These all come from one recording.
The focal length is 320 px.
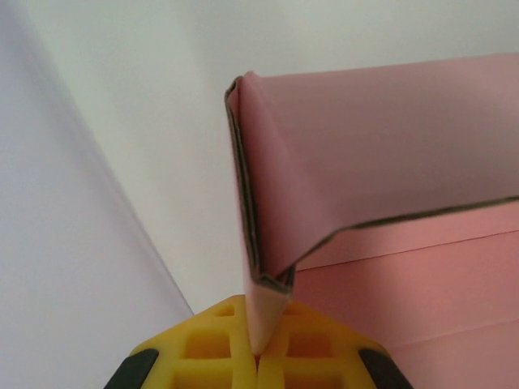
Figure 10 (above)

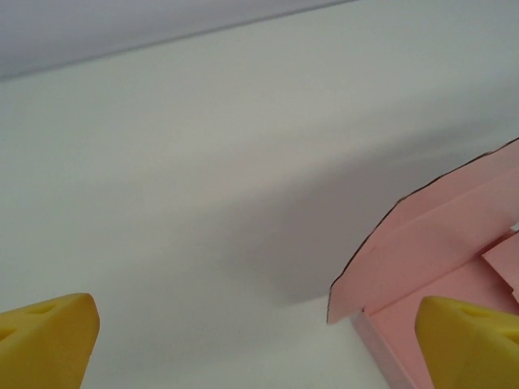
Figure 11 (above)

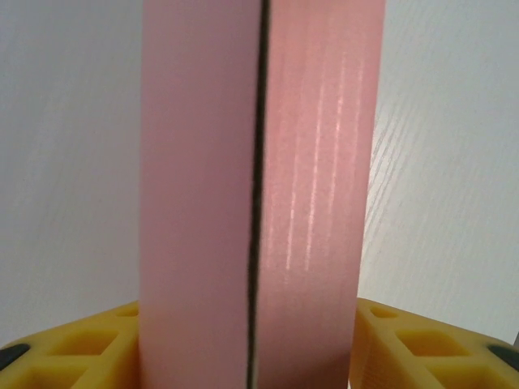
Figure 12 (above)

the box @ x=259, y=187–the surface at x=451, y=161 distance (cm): 18
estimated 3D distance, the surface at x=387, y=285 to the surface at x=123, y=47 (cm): 19
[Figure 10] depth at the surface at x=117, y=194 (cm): 51
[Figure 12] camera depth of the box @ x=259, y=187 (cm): 5
